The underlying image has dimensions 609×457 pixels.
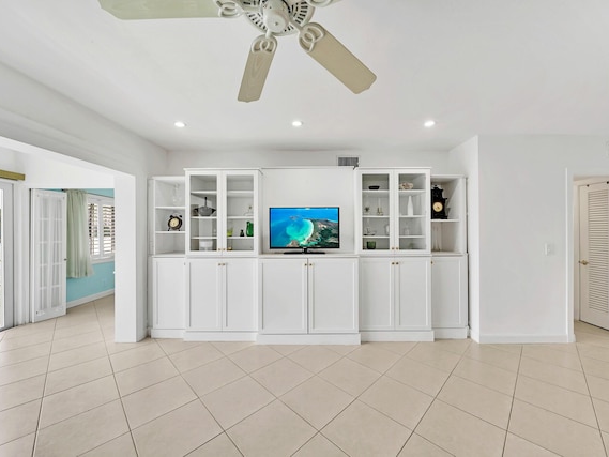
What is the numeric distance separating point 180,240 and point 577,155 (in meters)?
5.33

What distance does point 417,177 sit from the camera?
3.50 meters

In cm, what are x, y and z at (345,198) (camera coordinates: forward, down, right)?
(364, -42, 58)

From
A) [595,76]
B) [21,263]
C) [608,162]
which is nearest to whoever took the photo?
[595,76]

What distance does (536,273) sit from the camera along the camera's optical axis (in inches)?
121

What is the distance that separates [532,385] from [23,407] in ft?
13.8

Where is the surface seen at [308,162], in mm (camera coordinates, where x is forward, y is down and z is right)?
(3835, -976, 71)

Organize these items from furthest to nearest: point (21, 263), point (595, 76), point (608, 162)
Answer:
point (21, 263) → point (608, 162) → point (595, 76)

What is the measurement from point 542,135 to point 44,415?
553 cm

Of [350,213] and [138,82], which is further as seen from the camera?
[350,213]

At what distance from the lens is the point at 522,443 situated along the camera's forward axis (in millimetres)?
1659

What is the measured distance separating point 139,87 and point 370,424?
312cm

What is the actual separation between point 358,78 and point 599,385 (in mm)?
3290

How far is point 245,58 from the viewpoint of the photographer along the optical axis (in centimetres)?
174

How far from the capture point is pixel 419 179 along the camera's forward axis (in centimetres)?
350

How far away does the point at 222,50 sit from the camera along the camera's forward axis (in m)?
1.66

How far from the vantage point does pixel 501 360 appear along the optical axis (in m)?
2.71

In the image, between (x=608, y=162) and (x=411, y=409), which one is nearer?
(x=411, y=409)

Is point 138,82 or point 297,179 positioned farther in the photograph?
point 297,179

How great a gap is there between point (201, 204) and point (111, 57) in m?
2.13

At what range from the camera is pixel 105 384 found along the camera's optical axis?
2395 millimetres

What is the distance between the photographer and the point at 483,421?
1.86 metres

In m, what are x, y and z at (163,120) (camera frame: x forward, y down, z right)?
(2.80, -1.14, -1.49)
